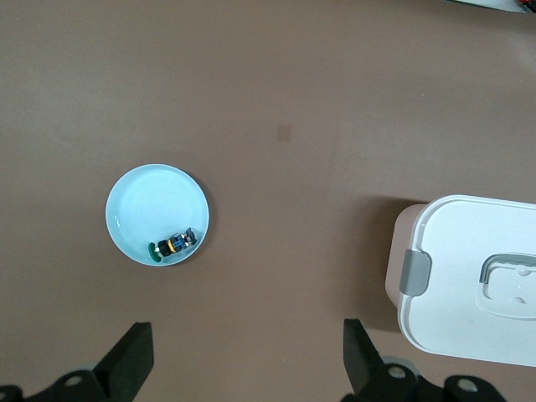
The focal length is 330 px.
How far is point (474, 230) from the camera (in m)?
0.46
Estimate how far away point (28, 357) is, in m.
0.61
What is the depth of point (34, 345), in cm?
61.3
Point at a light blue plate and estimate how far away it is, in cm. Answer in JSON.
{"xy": [155, 201], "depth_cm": 59.4}
